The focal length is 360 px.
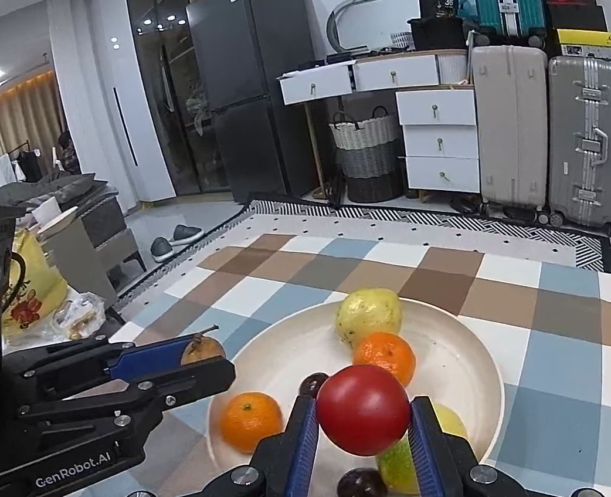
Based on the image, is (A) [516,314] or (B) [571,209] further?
(B) [571,209]

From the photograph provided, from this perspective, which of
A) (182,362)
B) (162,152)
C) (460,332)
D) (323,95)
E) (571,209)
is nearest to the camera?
(182,362)

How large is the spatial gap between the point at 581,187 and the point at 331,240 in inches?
53.33

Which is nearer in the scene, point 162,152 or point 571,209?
point 571,209

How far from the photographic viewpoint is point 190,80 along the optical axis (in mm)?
2555

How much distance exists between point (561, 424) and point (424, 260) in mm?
263

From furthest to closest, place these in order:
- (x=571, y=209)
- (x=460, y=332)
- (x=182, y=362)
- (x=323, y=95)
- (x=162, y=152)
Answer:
(x=162, y=152), (x=323, y=95), (x=571, y=209), (x=460, y=332), (x=182, y=362)

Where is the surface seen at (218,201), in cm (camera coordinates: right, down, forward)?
(-70.7, -39.4, 285.4)

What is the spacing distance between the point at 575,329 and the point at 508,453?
15.1 centimetres

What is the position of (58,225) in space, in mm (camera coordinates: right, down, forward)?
(-978, -145, 1181)

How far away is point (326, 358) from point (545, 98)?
1509 millimetres

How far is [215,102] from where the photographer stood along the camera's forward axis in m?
2.300

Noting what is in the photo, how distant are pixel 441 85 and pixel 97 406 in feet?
5.694

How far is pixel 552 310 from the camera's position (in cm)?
28.2

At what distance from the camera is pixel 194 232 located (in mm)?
2236

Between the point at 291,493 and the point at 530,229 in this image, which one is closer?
the point at 291,493

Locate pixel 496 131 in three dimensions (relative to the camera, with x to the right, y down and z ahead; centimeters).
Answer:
(82.5, -56.9, 141.0)

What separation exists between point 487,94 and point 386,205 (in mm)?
838

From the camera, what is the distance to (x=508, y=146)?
4.616 feet

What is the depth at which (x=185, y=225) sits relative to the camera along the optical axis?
232.7 cm

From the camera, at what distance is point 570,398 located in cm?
19.5

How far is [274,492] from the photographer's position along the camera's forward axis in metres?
0.066

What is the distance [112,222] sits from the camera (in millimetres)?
1791
